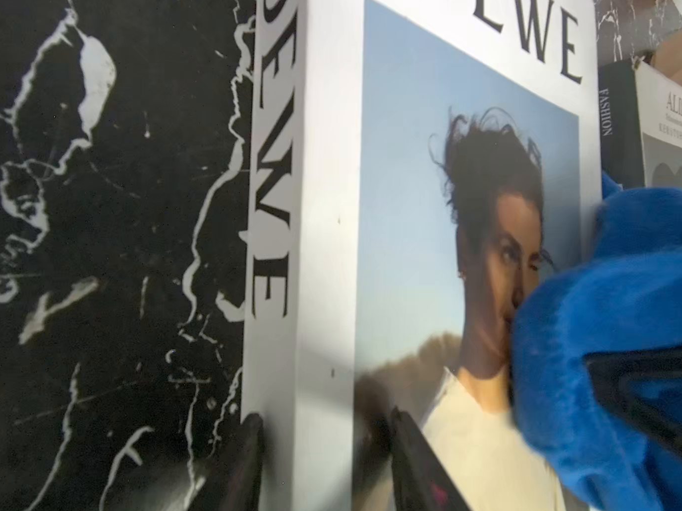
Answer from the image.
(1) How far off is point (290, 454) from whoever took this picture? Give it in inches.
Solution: 3.2
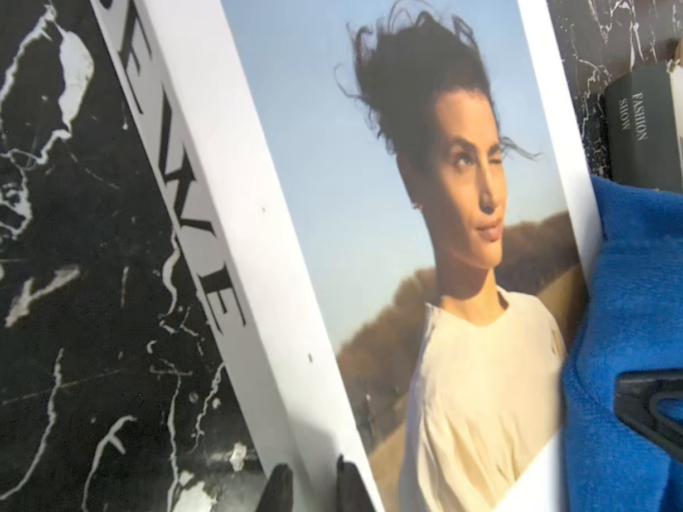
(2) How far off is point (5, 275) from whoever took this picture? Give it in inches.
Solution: 3.5
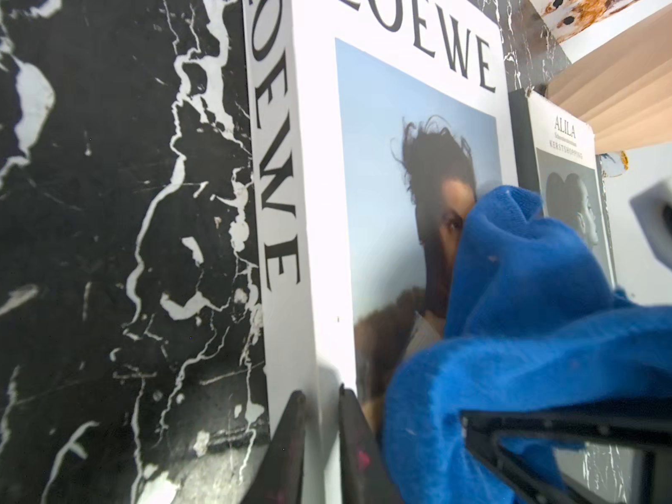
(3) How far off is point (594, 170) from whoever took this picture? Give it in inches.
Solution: 12.3
